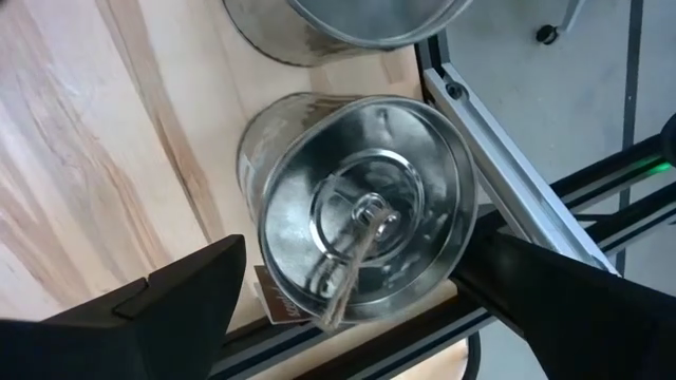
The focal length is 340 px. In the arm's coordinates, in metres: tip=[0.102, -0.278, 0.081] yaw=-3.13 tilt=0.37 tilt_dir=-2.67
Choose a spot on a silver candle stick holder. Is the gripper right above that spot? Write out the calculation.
Silver candle stick holder: pixel (363, 206)
Going straight down, the gripper lands at: (344, 230)
Gap right in the picture ≈ 0.008 m
Gap up in the picture ≈ 0.009 m
Picture right, in the arm's axes = (cos(yaw), sin(yaw)) = (cos(-3.13), sin(-3.13)) = (-1.000, -0.012)
Picture up, in the arm's axes = (-sin(yaw), cos(yaw)) = (0.012, -1.000)
Move = gap right * picture right + gap up * picture up = 0.008 * (-1.000, -0.012) + 0.009 * (0.012, -1.000) = (-0.008, -0.009) m
Goal = tip + move = (0.102, -0.278) + (-0.008, -0.009) = (0.094, -0.287) m
Length of the move = sqrt((-0.008)^2 + (-0.009)^2) = 0.012 m
Lined up (within 0.02 m)? 0.012 < 0.02, so yes
